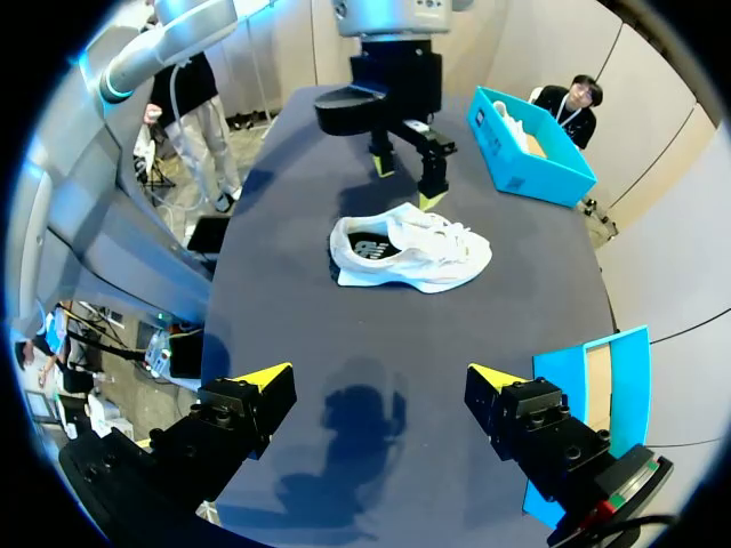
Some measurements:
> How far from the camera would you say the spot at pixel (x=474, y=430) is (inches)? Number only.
13
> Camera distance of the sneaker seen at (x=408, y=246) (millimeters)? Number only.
354
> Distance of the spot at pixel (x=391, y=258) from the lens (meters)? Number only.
0.34
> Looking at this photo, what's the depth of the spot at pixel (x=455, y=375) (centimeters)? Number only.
38
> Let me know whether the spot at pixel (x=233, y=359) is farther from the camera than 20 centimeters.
Yes
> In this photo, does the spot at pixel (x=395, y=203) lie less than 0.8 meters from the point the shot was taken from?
Yes
